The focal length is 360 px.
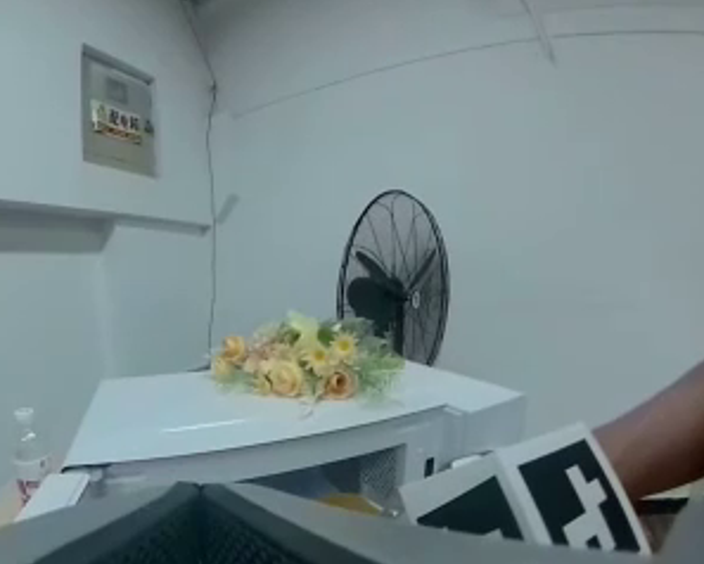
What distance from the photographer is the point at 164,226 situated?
5.032 ft

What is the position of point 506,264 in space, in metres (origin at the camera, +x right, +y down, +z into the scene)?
(0.658, -0.078, 1.619)

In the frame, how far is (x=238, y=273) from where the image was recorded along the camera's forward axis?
188.0 centimetres

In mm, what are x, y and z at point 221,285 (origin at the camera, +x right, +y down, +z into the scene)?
(-707, 13, 1902)

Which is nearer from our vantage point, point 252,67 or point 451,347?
point 451,347

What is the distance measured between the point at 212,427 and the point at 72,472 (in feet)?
0.406

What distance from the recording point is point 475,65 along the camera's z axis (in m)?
1.617

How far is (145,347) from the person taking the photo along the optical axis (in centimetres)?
138.6

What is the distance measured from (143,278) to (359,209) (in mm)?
1051

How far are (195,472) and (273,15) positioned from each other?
2299mm

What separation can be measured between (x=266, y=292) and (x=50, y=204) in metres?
1.143

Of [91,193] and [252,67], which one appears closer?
[91,193]

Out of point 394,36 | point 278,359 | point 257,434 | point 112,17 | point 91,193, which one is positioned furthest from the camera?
point 394,36

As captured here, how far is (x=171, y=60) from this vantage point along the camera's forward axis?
159.9 cm

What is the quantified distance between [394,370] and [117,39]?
1794mm

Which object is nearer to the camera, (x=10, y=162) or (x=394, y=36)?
(x=10, y=162)

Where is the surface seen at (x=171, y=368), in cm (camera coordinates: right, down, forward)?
(-84.0, 42.2, 153.3)

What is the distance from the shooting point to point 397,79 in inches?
66.56

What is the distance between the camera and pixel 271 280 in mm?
1839

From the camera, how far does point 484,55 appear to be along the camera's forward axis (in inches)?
63.27

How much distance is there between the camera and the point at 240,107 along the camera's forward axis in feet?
6.105

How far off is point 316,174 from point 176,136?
735mm

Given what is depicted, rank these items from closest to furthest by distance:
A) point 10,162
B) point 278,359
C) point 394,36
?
point 278,359 → point 10,162 → point 394,36
